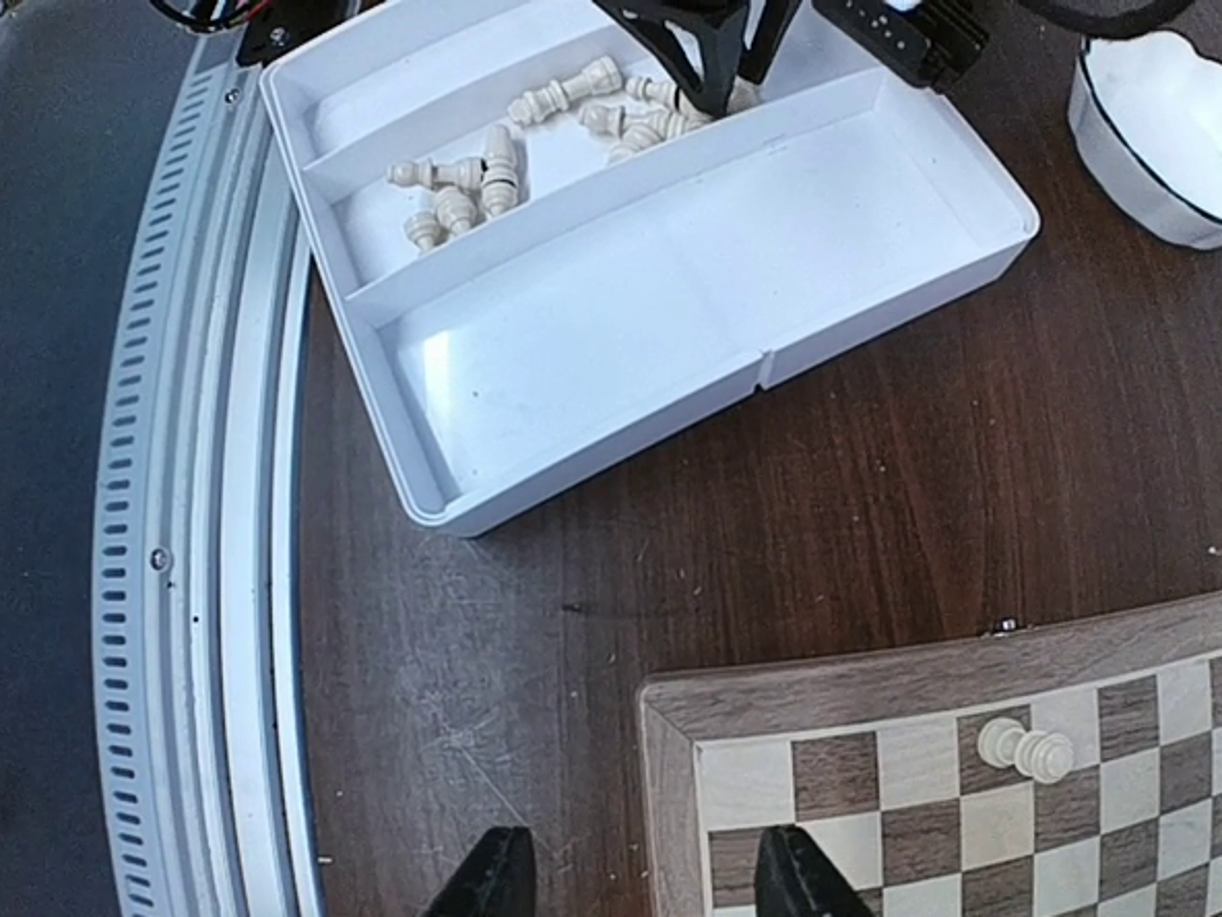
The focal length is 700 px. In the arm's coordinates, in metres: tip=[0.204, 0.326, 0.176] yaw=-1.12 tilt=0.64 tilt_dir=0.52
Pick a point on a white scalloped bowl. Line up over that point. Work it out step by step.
White scalloped bowl: pixel (1171, 135)
Where the gripper would land: (667, 743)
Offset right in the picture ≈ 0.298 m
Offset up in the picture ≈ 0.285 m
Picture right, in the arm's axes = (cos(yaw), sin(yaw)) = (cos(-1.12), sin(-1.12)) = (0.436, -0.900)
Picture up, in the arm's axes = (-sin(yaw), cos(yaw)) = (0.900, 0.436)
Move = offset right * picture right + offset up * picture up = 0.298 * (0.436, -0.900) + 0.285 * (0.900, 0.436) = (0.386, -0.144) m
Goal = tip + move = (0.204, 0.326) + (0.386, -0.144) = (0.590, 0.182) m
Distance to move = sqrt(0.386^2 + (-0.144)^2) = 0.412 m
Lined up before moving (within 0.02 m)? 0.412 >= 0.02, so no
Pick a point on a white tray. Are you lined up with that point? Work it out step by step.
White tray: pixel (671, 279)
Where the gripper would land: (667, 743)
Offset right in the picture ≈ 0.008 m
Offset up in the picture ≈ 0.181 m
Picture right, in the arm's axes = (cos(yaw), sin(yaw)) = (cos(-1.12), sin(-1.12)) = (0.436, -0.900)
Picture up, in the arm's axes = (-sin(yaw), cos(yaw)) = (0.900, 0.436)
Move = offset right * picture right + offset up * picture up = 0.008 * (0.436, -0.900) + 0.181 * (0.900, 0.436) = (0.166, 0.072) m
Goal = tip + move = (0.204, 0.326) + (0.166, 0.072) = (0.370, 0.398) m
Distance to move = sqrt(0.166^2 + 0.072^2) = 0.181 m
Lined up (within 0.02 m)? 0.181 >= 0.02, so no
